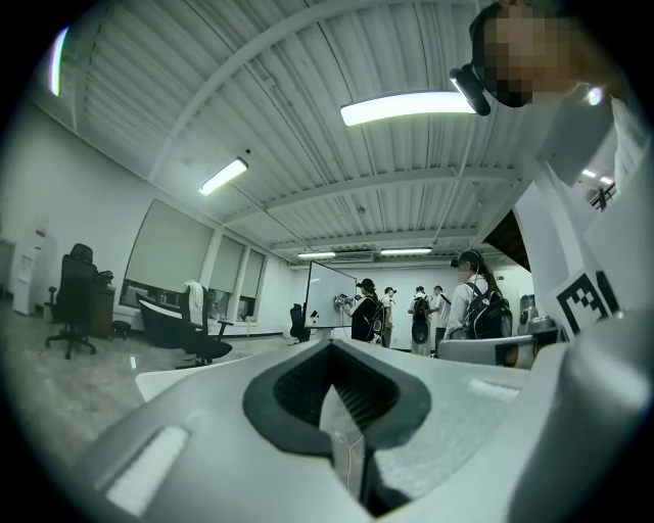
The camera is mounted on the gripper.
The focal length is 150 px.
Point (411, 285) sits 12.8ft from the camera.
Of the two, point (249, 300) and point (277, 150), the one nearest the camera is point (277, 150).
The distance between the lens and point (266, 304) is 13.8ft.
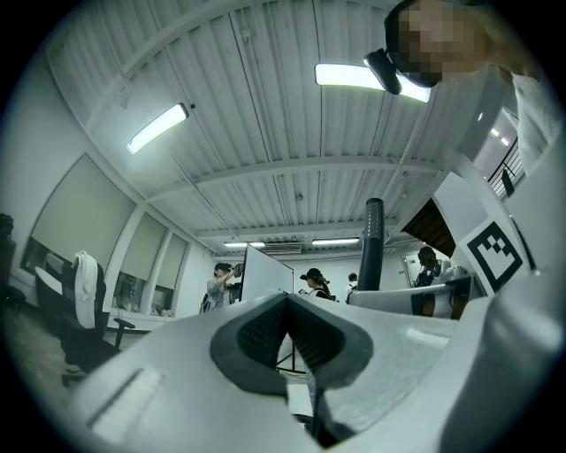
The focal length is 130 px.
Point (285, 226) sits 9.9ft from the camera.
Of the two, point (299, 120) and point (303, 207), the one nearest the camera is point (299, 120).
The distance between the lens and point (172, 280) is 8.4ft.
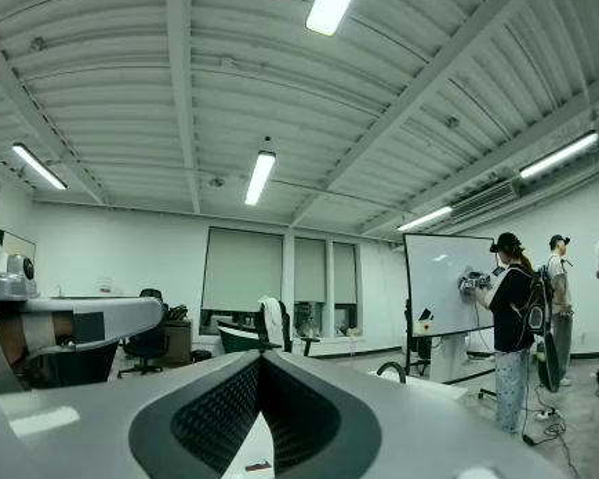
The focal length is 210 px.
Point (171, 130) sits 6.0ft from the camera.
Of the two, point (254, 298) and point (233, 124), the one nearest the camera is point (233, 124).
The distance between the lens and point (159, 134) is 6.0ft.
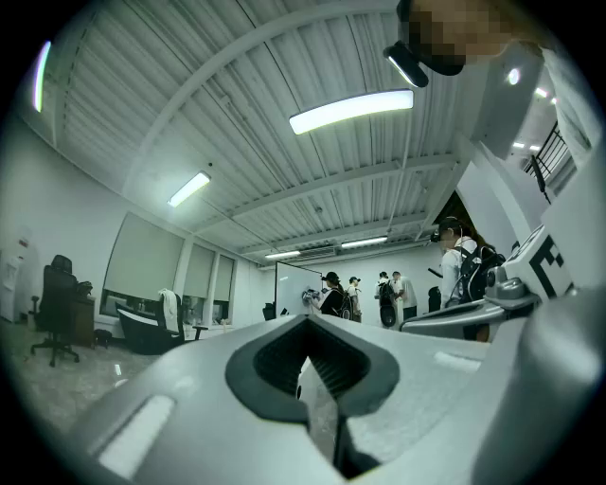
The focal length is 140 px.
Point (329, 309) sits 5.9ft from the camera.
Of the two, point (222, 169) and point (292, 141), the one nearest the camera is point (292, 141).
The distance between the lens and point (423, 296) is 10.4ft.
